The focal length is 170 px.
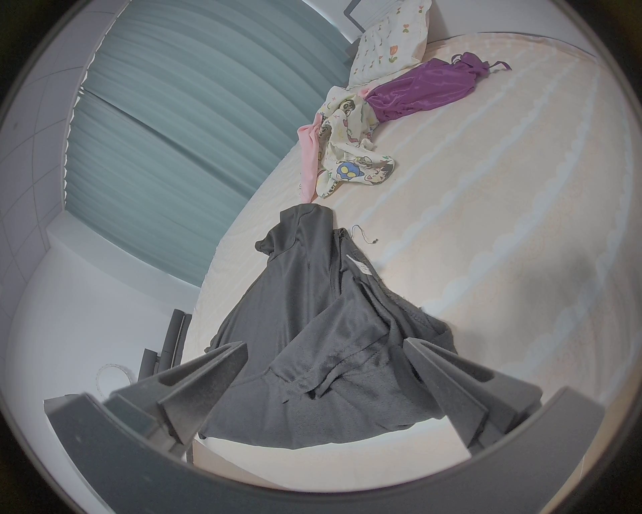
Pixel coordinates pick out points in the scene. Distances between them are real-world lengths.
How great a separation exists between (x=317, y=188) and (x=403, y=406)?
361mm

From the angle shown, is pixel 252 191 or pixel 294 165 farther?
pixel 252 191

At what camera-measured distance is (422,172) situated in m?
0.19

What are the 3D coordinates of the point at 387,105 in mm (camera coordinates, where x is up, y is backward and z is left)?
(315, -276, -139)

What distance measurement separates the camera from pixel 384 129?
314mm

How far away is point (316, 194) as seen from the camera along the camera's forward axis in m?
0.37

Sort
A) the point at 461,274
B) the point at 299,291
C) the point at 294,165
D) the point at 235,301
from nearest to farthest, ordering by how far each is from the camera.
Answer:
the point at 461,274 → the point at 299,291 → the point at 235,301 → the point at 294,165

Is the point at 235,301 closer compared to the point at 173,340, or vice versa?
the point at 235,301

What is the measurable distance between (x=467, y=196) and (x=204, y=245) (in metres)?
2.26

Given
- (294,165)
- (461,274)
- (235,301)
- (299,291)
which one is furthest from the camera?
(294,165)

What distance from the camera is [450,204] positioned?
14.9 cm

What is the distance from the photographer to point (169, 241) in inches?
64.90

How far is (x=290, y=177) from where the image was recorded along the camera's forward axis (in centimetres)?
63.3

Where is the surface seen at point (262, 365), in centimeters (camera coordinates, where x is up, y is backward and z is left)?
(-17.0, -23.8, 9.0)

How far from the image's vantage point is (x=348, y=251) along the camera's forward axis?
0.721 ft

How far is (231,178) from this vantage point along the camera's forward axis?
142.8cm

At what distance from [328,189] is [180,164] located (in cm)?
171.9

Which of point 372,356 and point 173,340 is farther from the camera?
point 173,340

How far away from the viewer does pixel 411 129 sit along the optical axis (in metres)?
0.25

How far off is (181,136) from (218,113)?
1.272ft

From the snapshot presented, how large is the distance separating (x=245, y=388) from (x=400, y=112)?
0.61m

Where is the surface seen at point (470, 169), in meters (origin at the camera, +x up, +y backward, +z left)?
(0.097, -0.142, -0.167)

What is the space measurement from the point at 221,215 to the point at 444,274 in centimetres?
194.2
